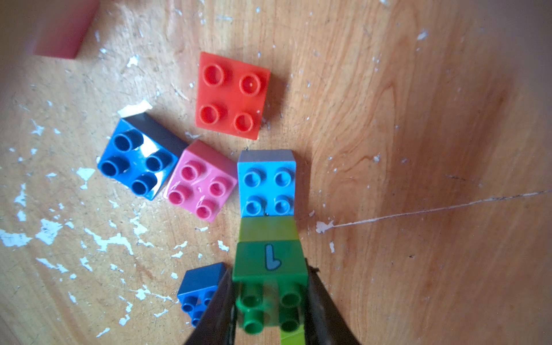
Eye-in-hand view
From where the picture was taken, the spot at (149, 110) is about 4.4 in away.
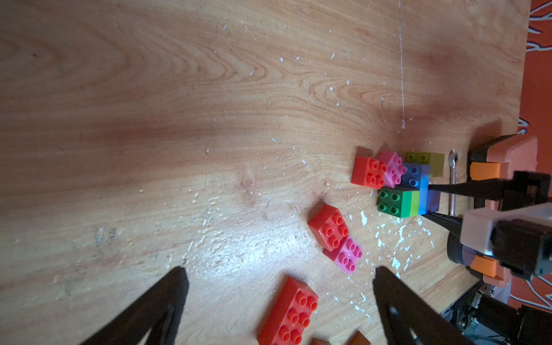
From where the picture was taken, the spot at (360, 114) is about 9.2 in away.
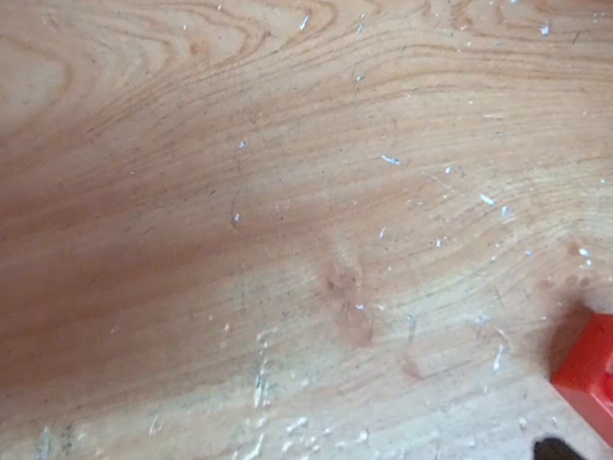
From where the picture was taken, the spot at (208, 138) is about 7.1 in away.
